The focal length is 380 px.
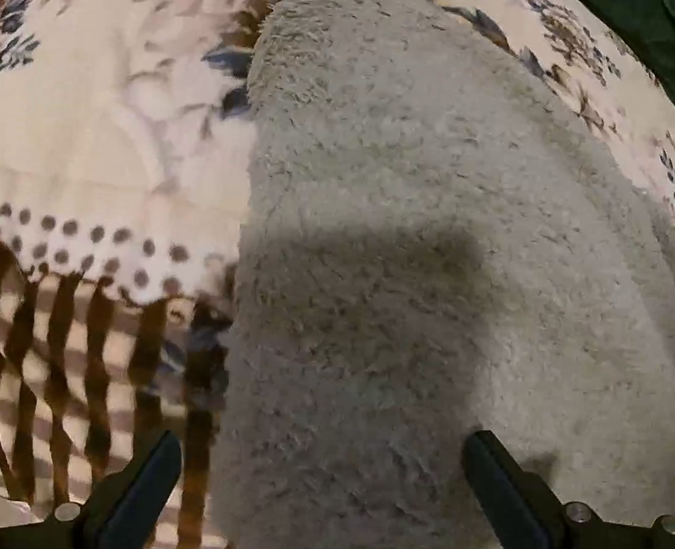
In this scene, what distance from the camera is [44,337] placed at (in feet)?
0.536

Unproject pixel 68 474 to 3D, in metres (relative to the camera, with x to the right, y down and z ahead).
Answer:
(-0.158, 0.111, 0.152)

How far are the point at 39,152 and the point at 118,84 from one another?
7.2 cm

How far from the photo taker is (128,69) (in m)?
0.209

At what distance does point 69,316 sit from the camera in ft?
0.557

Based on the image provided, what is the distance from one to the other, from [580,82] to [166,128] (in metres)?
0.420

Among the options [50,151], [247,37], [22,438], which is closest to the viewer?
[22,438]

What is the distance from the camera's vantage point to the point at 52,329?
166 millimetres

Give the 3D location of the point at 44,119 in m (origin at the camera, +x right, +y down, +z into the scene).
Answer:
(-0.201, -0.119, 0.185)

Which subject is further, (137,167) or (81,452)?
(137,167)

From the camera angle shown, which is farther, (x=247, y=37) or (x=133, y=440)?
(x=247, y=37)

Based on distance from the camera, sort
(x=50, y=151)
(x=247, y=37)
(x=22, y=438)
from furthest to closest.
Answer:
(x=247, y=37) > (x=50, y=151) > (x=22, y=438)

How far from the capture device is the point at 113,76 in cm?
20.4

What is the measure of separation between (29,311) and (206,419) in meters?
0.127

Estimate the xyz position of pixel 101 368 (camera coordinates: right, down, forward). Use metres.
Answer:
(-0.128, 0.047, 0.167)

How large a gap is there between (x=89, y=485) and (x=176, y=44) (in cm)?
30.5

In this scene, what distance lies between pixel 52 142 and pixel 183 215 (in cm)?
11.8

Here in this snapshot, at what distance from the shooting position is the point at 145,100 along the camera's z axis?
0.208 m

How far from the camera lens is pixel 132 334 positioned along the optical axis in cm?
17.6

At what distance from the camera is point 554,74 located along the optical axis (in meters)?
0.312

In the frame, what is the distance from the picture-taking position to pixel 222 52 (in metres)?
0.231

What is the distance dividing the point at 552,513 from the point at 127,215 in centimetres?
23.5

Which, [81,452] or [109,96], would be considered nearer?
[81,452]
